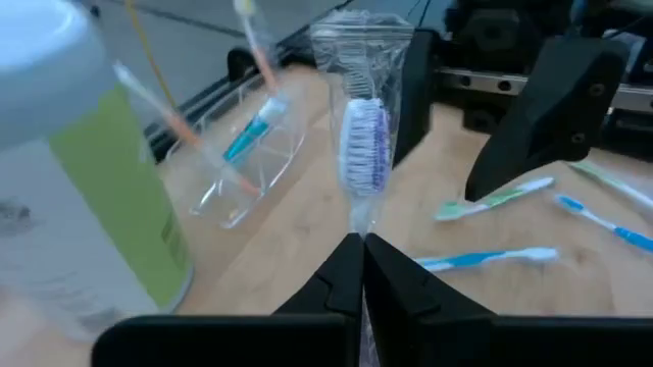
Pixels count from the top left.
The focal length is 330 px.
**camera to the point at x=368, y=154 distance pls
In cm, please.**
10.7

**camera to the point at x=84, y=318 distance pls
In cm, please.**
21.1

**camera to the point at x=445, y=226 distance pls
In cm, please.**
34.9

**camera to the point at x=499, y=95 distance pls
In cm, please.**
17.9

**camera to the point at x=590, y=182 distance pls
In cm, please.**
40.9

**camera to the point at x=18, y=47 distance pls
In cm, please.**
12.7

